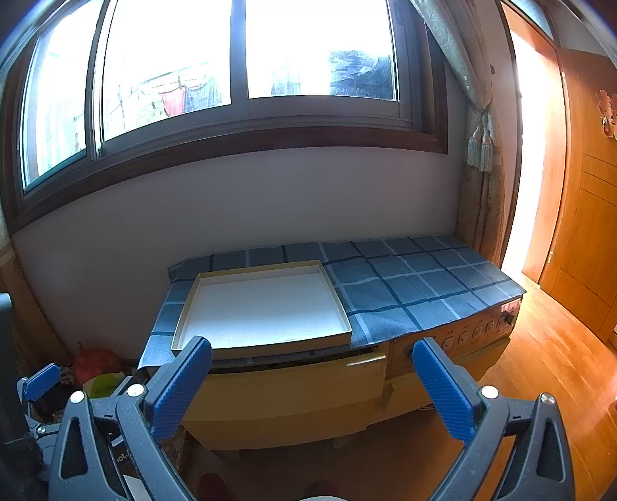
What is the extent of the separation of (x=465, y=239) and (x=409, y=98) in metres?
0.502

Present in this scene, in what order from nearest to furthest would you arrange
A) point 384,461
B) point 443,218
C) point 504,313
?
1. point 504,313
2. point 384,461
3. point 443,218

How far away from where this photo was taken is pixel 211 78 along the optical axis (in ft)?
1.724

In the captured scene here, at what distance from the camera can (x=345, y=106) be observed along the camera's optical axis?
0.600 metres

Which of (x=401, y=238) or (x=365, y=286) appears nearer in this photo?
(x=365, y=286)

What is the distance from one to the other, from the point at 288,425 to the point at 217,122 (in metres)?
0.761

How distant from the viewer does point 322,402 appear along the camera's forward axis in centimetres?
35.6

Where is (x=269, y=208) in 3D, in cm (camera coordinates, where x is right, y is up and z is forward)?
(-10.3, 11.2, 62.9)

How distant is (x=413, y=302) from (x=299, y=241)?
1.181ft

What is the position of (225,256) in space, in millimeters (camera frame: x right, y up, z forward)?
(-231, -13, 645)

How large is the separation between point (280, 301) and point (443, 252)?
49.1cm

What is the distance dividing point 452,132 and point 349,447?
1.069m

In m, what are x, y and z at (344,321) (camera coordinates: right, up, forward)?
(0.061, -0.121, 0.396)

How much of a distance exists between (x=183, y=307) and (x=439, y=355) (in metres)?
0.470

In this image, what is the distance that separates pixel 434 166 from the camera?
0.654 m

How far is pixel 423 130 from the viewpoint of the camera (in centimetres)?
63.9

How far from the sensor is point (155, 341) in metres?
0.359

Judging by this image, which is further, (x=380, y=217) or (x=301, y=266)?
(x=380, y=217)

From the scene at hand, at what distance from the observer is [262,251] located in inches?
25.90

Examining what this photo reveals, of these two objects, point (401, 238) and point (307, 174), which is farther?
point (401, 238)

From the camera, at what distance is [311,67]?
552 mm

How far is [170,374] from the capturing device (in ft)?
0.236

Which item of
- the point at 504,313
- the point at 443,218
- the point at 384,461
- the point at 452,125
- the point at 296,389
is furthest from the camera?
the point at 443,218
